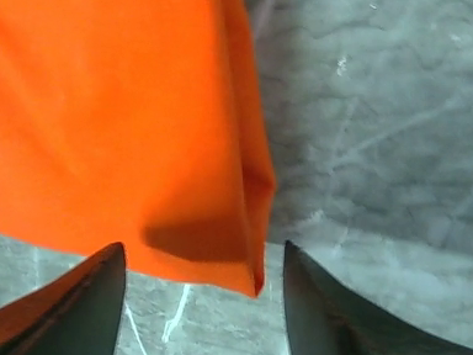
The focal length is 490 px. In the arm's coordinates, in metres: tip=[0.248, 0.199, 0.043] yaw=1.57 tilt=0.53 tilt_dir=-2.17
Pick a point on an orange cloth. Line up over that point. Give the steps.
Orange cloth: pixel (35, 67)
Going straight down, the gripper lands at: (209, 245)
Gap right in the image ≈ -0.059 m
Gap up in the image ≈ 0.049 m
Image right, in the arm's axes = (cos(yaw), sin(yaw)) = (cos(1.57), sin(1.57)) = (0.001, 1.000)
Image up, in the arm's axes = (-sin(yaw), cos(yaw)) = (-1.000, 0.001)
Move = gap right * image right + gap up * image up = -0.059 * (0.001, 1.000) + 0.049 * (-1.000, 0.001) = (-0.049, -0.059) m
New position = tip + move = (0.248, 0.199) + (-0.049, -0.059) = (0.199, 0.140) m
Length of the move = sqrt((-0.049)^2 + (-0.059)^2) = 0.077 m
Lined up to begin with (within 0.02 m)? 0.077 >= 0.02, so no
